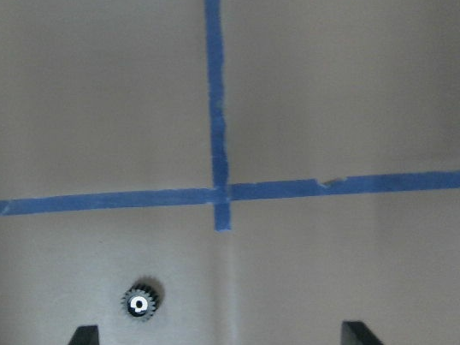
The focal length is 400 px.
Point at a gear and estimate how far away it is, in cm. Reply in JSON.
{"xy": [139, 300], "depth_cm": 24.7}
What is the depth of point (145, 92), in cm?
24.0
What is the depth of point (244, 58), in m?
0.230
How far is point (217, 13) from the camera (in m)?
0.231
